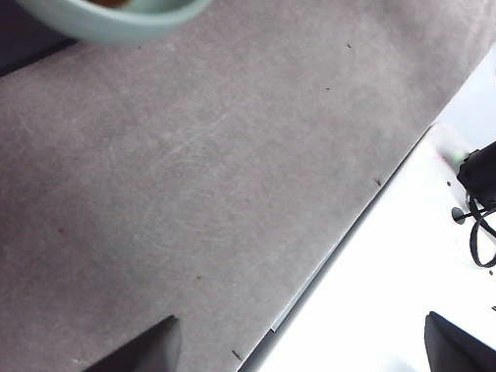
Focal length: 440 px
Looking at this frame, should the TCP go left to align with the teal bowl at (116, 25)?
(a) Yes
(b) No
a

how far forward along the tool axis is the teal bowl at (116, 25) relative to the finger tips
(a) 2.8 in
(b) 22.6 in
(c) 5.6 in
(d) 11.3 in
c

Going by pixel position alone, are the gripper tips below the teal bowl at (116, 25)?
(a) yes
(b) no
a

